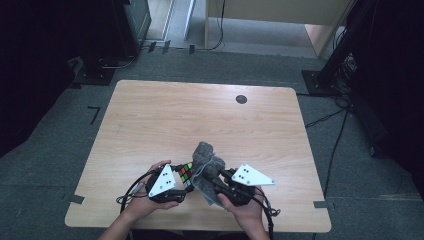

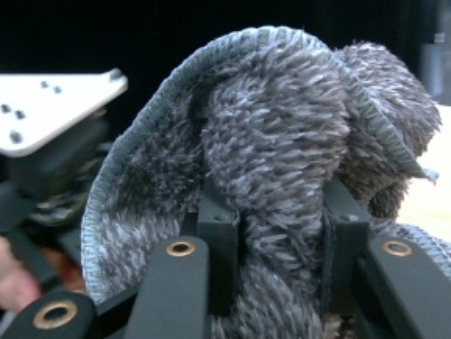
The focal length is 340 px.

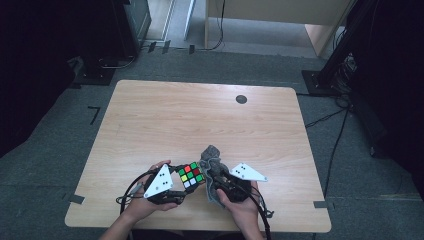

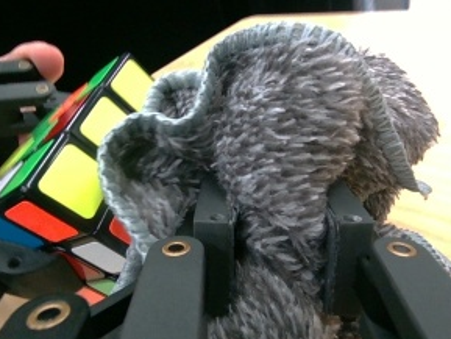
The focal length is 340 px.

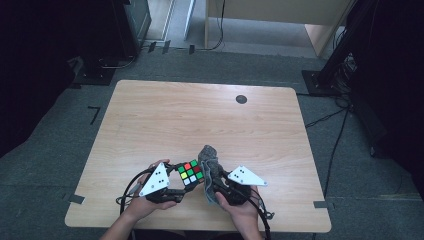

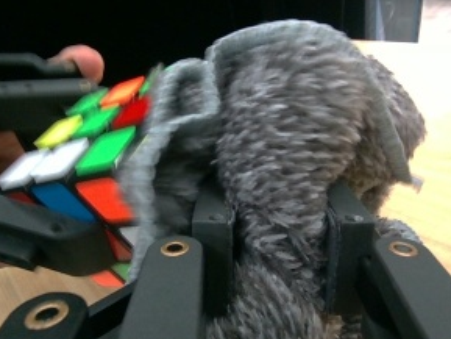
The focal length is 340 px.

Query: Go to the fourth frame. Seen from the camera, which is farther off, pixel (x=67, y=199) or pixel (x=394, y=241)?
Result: pixel (x=67, y=199)
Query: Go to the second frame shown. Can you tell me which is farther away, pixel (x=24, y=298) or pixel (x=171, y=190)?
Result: pixel (x=24, y=298)
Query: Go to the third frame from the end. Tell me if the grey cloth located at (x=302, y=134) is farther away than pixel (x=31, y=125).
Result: No
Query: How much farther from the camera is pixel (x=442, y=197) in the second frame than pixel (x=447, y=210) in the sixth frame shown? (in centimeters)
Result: 10.1
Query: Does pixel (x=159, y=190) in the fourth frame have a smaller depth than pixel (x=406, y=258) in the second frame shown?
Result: No
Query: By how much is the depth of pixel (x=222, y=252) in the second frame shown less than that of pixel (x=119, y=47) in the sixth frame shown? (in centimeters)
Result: 91.6
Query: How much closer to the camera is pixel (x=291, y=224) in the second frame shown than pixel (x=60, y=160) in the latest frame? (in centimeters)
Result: 2.0
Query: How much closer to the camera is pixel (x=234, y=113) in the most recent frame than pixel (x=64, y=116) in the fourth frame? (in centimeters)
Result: 3.4
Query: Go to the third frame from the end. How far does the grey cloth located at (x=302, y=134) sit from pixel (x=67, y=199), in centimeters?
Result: 6.6
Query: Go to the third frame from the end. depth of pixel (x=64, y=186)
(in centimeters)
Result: 9.7
